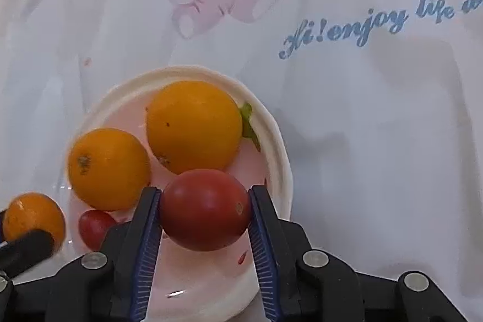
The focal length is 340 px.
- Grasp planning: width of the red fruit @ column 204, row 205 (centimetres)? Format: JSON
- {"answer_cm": 3.0}
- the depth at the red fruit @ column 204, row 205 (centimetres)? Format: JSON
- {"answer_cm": 10.3}
